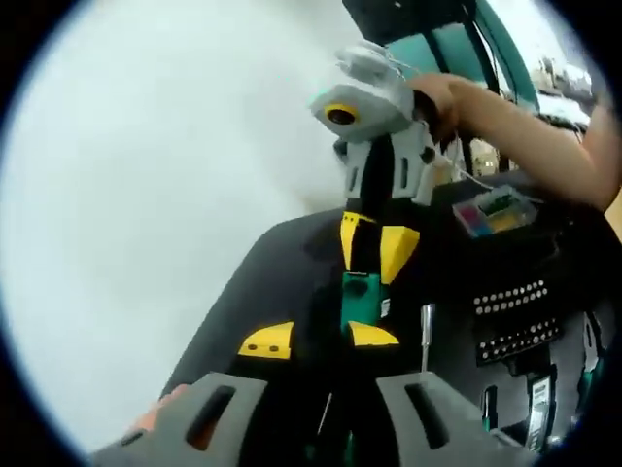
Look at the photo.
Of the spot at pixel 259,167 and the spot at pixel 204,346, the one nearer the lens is the spot at pixel 204,346.
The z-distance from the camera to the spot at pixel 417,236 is 6 inches.
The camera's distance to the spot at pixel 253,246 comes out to 17 inches.
